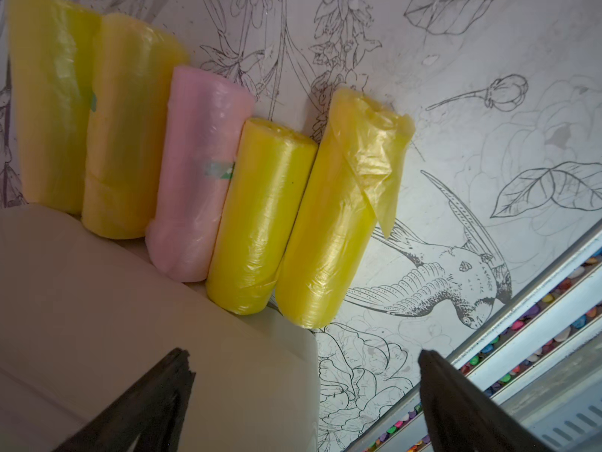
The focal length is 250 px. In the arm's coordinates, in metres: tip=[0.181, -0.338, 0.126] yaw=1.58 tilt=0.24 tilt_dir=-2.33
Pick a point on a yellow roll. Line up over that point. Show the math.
Yellow roll: at (353, 184)
Where the gripper would land: (325, 271)
Gap right in the image ≈ 0.015 m
Gap up in the image ≈ 0.053 m
Image right, in the arm's axes = (cos(yaw), sin(yaw)) = (cos(1.58), sin(1.58)) = (-0.009, 1.000)
Image up, in the arm's axes = (-sin(yaw), cos(yaw)) = (-1.000, -0.009)
Move = gap right × image right + gap up × image up = 0.015 × (-0.009, 1.000) + 0.053 × (-1.000, -0.009) = (-0.053, 0.015) m
Target = tip + move = (0.181, -0.338) + (-0.053, 0.015) = (0.128, -0.323) m
Length of the move = √((-0.053)² + 0.015²) = 0.055 m
Lined up before the move (within 0.02 m)? 0.055 ≥ 0.02, so no
